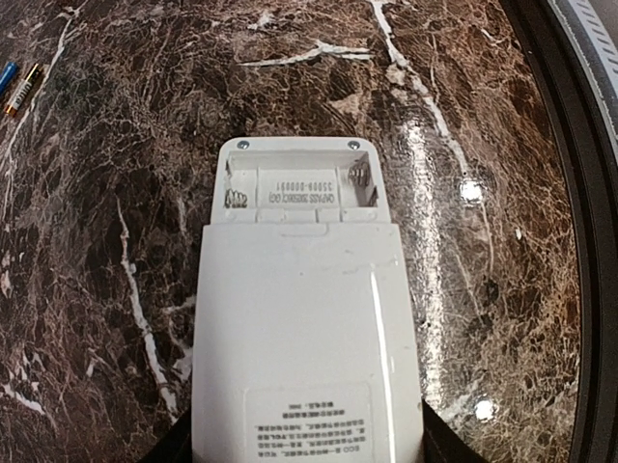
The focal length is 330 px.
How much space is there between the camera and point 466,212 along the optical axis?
0.470 ft

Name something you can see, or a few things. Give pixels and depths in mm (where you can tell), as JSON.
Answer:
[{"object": "gold-and-black battery", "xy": [26, 89]}, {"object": "blue battery", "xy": [8, 75]}, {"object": "printed label", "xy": [311, 420], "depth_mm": 64}]

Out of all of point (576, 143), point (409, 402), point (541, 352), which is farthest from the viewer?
point (576, 143)

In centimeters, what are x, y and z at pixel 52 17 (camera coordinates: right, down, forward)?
(-21.4, -18.6, 18.7)

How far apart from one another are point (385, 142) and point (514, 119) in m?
0.08

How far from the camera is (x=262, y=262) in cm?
7.9

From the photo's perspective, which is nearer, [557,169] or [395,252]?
[395,252]

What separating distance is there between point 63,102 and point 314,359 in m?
0.22

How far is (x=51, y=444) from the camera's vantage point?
125mm

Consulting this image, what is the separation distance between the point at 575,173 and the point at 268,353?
0.19 metres

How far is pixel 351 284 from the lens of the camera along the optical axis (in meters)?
0.08

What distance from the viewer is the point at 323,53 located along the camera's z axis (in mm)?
163

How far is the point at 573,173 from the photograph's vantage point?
0.14 m

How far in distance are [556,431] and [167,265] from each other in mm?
221

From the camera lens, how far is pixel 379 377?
0.226 feet

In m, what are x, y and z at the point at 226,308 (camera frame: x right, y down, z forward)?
(-0.017, 0.018, 0.075)

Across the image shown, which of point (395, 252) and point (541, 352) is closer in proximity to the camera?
point (395, 252)

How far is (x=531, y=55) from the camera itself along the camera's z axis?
0.529 ft
